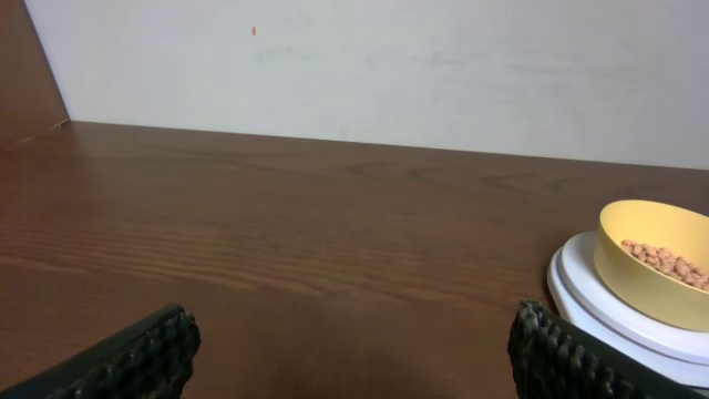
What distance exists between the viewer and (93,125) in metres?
0.617

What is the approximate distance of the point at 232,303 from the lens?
1.017 ft

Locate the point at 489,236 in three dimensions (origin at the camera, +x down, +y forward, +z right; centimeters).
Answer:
(4.1, 41.2, 15.0)

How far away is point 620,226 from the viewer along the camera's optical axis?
327 mm

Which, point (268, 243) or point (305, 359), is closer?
point (305, 359)

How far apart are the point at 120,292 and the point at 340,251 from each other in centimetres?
20.3

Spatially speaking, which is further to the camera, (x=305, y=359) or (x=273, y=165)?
(x=273, y=165)

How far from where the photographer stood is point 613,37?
0.514 m

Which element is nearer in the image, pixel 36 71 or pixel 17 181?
pixel 17 181

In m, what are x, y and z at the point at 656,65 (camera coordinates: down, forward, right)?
(-0.201, 0.530, 0.444)

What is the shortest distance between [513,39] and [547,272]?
34.8 cm

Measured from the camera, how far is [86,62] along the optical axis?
578mm

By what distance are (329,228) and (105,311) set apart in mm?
218

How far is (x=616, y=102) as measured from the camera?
1.841 ft

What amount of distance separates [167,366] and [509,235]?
0.393 m

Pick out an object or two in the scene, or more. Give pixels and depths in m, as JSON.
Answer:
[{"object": "bowl", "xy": [647, 270], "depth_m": 0.252}, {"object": "pale wall", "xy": [387, 55], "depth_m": 0.545}]

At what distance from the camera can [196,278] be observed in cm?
33.2

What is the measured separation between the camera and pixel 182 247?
0.367 meters
